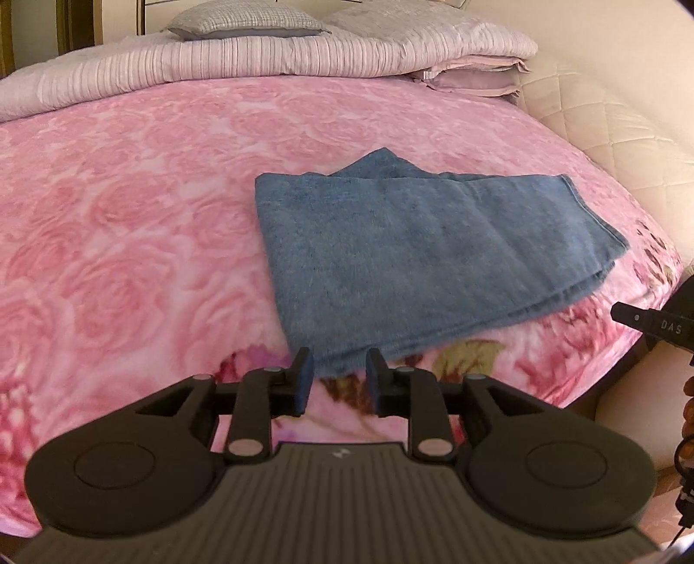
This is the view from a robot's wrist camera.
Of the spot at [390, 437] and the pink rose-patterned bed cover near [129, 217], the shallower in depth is the spot at [390, 437].
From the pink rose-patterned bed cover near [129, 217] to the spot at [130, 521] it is 0.340 m.
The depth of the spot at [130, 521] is 0.037 m.
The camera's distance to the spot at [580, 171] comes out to 0.635 m.
